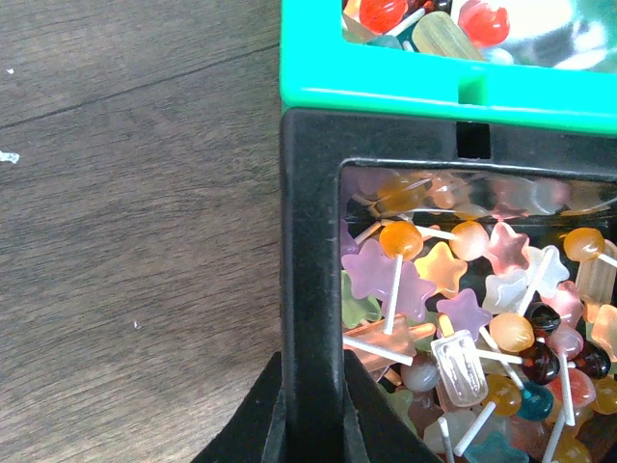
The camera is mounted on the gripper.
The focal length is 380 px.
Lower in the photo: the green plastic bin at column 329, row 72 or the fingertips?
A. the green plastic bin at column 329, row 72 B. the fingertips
B. the fingertips

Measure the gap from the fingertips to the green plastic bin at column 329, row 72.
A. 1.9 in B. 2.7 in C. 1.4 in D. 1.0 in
B. 2.7 in

